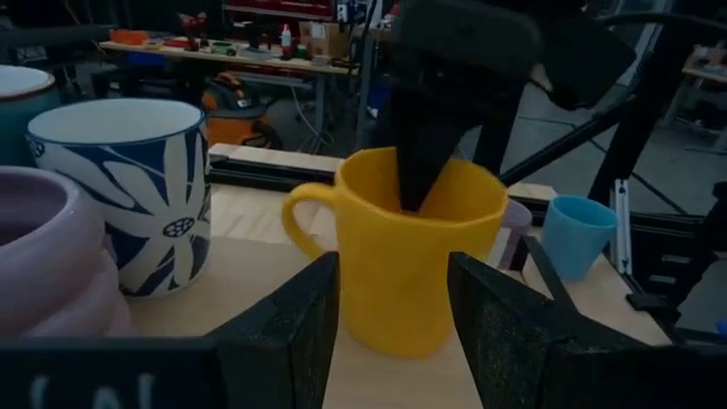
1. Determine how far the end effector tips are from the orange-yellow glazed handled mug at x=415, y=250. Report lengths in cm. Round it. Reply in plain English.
The separation between the fingertips and the orange-yellow glazed handled mug at x=415, y=250 measures 5 cm.
